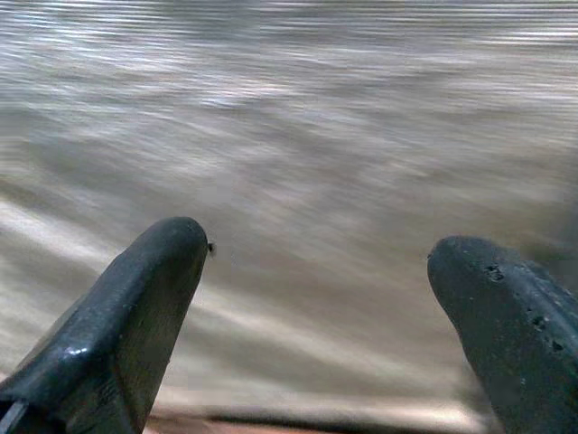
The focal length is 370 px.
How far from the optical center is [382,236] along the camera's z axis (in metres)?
0.176

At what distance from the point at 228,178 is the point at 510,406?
138mm

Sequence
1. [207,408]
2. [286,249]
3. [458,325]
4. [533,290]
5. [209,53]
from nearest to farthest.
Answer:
[533,290] → [458,325] → [209,53] → [286,249] → [207,408]

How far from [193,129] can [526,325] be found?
14.4 cm

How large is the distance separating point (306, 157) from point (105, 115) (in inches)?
3.85

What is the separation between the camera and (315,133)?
0.156m

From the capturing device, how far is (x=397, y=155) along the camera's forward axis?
0.501 ft

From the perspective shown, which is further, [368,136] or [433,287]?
[368,136]

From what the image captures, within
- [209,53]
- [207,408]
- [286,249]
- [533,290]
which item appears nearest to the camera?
[533,290]

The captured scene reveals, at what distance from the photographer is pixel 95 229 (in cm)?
22.0

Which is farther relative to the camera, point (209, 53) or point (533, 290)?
point (209, 53)

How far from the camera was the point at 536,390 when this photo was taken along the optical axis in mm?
63

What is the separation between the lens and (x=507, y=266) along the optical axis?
0.241 ft

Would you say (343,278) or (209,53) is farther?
(343,278)

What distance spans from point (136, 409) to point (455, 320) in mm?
73

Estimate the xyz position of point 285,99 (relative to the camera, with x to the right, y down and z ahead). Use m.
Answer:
(-0.001, -0.047, 0.151)

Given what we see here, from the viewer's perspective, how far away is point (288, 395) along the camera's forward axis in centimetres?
25.5

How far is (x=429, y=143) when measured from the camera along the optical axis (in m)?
0.147

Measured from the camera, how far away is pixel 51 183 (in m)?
0.210

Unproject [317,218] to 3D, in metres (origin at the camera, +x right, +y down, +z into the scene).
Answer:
(0.014, 0.003, 0.179)

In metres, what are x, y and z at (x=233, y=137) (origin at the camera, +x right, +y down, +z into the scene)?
(-0.025, -0.034, 0.164)

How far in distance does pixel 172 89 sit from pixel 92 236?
0.119 metres

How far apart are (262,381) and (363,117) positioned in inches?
7.67
